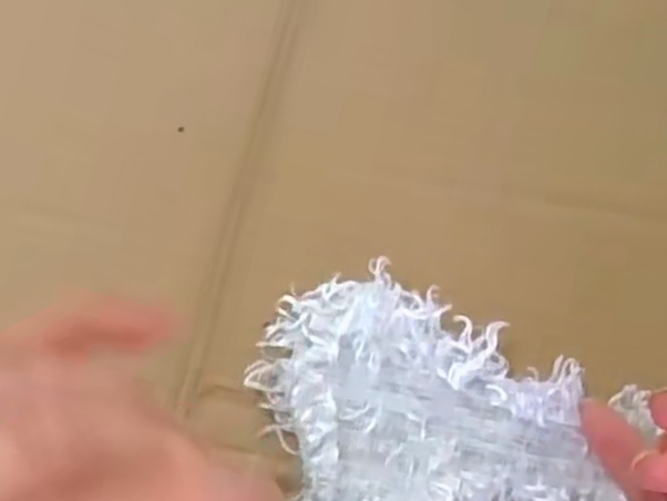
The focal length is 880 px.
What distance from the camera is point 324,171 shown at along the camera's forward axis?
0.326m

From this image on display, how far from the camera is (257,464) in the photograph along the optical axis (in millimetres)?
268

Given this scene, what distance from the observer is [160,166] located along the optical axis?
0.324 metres

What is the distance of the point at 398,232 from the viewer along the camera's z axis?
12.68 inches

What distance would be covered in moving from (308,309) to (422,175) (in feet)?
0.258

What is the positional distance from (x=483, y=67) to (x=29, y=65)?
0.175 m

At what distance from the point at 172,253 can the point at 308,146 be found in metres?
0.065

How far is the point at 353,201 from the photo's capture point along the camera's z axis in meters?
0.324

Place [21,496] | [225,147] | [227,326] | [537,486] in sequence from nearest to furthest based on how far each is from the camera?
[21,496] → [537,486] → [227,326] → [225,147]

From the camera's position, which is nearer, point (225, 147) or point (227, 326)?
point (227, 326)

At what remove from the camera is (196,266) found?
0.993 feet

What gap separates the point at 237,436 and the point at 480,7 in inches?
7.86

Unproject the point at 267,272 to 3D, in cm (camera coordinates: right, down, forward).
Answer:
(-2.3, 0.8, 30.8)

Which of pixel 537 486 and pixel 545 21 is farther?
pixel 545 21

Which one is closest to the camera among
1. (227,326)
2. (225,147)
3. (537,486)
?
(537,486)

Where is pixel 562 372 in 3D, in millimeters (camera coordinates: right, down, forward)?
(72, 38, 272)

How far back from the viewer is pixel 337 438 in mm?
265

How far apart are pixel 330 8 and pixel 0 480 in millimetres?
251

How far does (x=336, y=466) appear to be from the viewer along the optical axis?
0.861 feet

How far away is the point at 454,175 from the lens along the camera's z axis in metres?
0.330

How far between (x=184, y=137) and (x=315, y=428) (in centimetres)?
12.5

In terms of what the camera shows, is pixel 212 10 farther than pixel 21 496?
Yes

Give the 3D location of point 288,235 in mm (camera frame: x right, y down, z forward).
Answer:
(-16, -5, 316)
